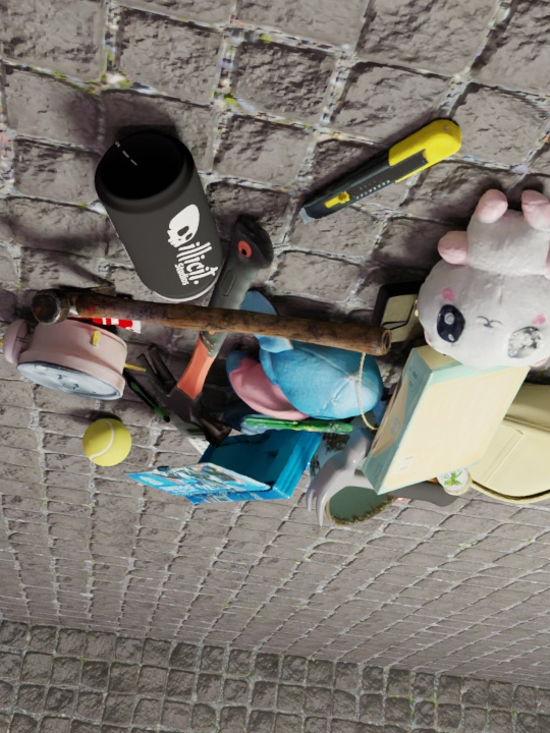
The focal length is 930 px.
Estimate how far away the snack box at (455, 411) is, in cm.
98.0
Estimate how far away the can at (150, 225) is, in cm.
78.3
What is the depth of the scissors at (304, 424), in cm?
102.2
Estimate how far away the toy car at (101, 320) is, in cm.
98.8
